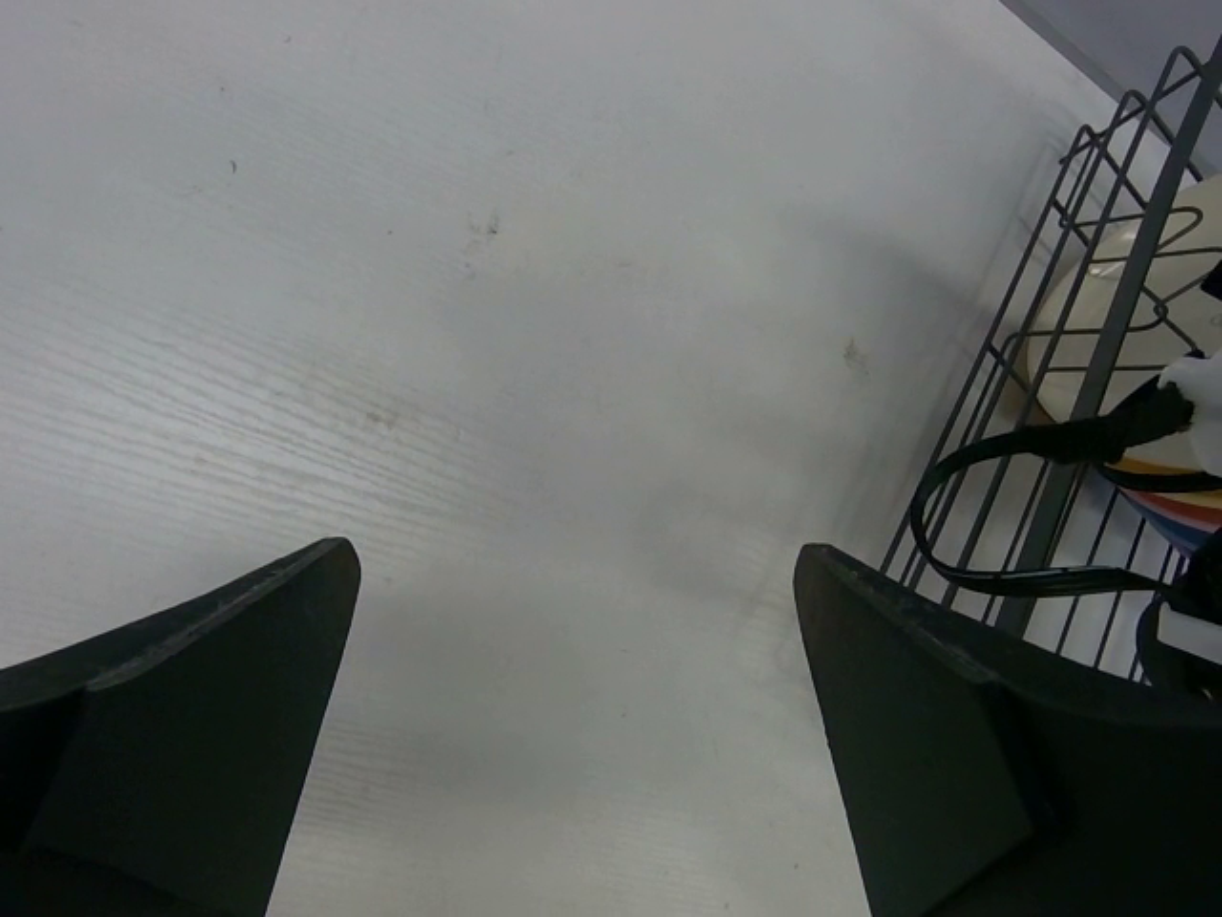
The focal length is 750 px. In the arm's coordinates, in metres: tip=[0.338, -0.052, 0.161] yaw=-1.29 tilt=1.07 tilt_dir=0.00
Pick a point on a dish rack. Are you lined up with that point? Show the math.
Dish rack: pixel (986, 511)
Spot straight below the gripper: (417, 555)
Error right in the image: about 0.301 m
Error up in the image: about 0.025 m
Image right, in the arm's axes = (cos(yaw), sin(yaw)) = (cos(-1.29), sin(-1.29)) = (0.277, -0.961)
Image up, in the arm's axes = (-sin(yaw), cos(yaw)) = (0.961, 0.277)
Move = error right * image right + error up * image up = 0.301 * (0.277, -0.961) + 0.025 * (0.961, 0.277) = (0.107, -0.282) m
Target = tip + move = (0.338, -0.052) + (0.107, -0.282) = (0.445, -0.334) m
Length of the move = sqrt(0.107^2 + (-0.282)^2) = 0.302 m
Lined up (within 0.02 m)? 0.302 >= 0.02, so no
